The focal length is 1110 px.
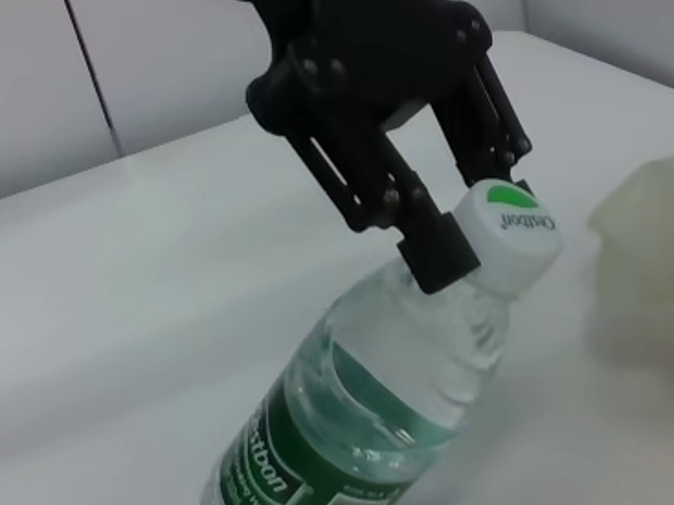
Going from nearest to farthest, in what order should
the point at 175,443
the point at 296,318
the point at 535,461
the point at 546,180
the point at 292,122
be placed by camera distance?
the point at 292,122, the point at 535,461, the point at 175,443, the point at 296,318, the point at 546,180

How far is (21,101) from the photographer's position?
0.853 meters

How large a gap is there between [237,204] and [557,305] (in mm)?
271

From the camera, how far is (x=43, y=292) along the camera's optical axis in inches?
27.34

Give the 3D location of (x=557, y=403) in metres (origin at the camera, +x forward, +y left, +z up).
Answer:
(0.486, -0.097, -0.066)

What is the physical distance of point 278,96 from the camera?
34.9cm

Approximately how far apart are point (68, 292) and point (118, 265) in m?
0.037

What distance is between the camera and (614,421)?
466 millimetres

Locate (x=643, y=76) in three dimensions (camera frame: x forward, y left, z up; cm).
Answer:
(81.2, -22.2, 12.8)

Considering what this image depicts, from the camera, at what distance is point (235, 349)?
1.916ft

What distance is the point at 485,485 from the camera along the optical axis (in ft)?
1.470

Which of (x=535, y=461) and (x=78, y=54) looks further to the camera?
(x=78, y=54)

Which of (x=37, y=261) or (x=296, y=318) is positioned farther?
(x=37, y=261)

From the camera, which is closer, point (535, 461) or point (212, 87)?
point (535, 461)

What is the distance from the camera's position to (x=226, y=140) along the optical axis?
2.836ft

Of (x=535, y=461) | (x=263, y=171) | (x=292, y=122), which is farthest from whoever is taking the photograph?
(x=263, y=171)

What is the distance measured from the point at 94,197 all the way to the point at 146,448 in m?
0.336

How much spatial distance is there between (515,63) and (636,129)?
17.7 centimetres

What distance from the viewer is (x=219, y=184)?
789mm

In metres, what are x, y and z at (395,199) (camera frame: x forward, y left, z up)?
(0.342, -0.018, 0.016)

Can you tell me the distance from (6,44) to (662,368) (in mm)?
556

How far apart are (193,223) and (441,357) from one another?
40.8 cm

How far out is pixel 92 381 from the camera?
58.7cm
